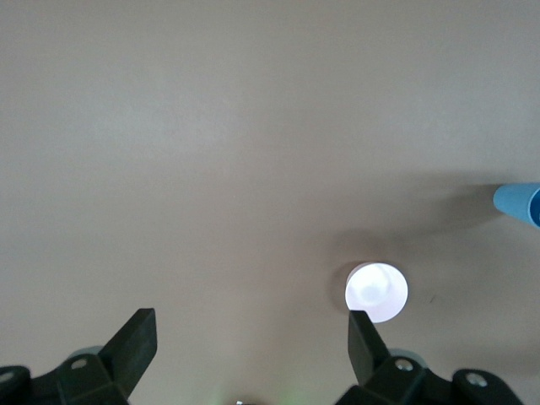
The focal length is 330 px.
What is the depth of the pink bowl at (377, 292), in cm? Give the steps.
Actual size ≈ 12.1 cm
Edges: (349, 276), (403, 306)
Size in pixels = √((403 − 349)² + (306 − 276)²) = 62 px
Distance from the camera = focal length × actual size ÷ size in pixels = 330 × 12.1 ÷ 62 = 64.4 cm
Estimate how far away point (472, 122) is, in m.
0.602
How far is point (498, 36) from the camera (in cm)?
57.8
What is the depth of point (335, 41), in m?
0.581
